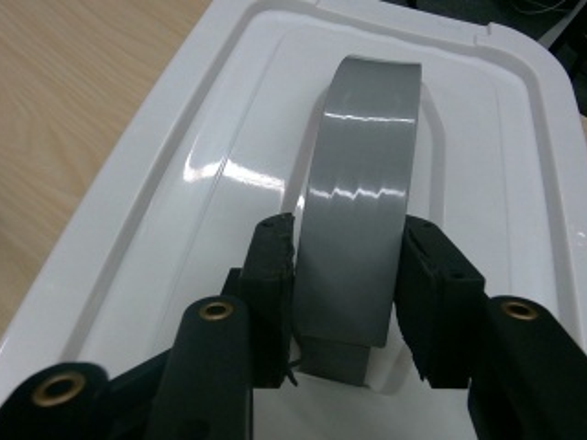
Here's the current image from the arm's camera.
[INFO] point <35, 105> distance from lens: 12 in
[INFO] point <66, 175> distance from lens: 11 in
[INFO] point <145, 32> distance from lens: 15 in
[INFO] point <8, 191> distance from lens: 11 in
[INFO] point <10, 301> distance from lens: 9 in
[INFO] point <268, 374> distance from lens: 3 in
